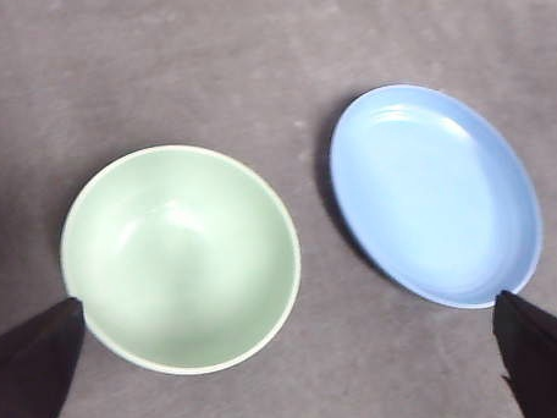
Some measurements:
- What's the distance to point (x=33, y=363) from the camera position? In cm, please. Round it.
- 10 centimeters
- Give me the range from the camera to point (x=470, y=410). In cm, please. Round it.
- 41 centimeters
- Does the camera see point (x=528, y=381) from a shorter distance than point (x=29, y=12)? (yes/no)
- yes
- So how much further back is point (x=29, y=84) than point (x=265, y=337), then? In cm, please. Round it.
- 6 centimeters
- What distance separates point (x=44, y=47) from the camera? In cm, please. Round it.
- 40 centimeters
